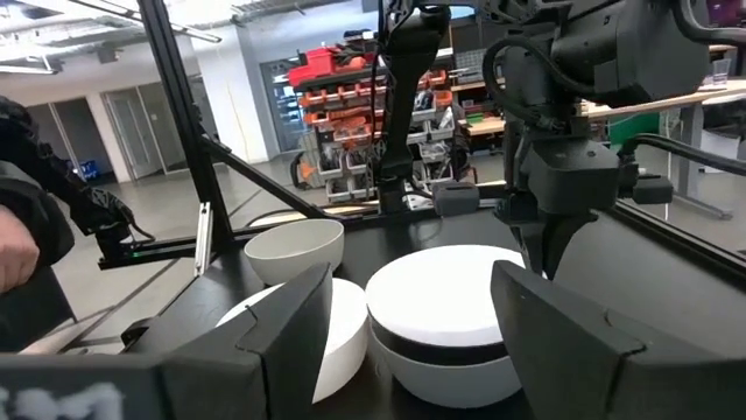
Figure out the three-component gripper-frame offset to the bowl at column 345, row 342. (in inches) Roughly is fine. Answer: left: 1in, down: 7in and forward: 7in
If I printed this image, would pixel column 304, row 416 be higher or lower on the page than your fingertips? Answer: lower
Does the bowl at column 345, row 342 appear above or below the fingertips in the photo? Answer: below
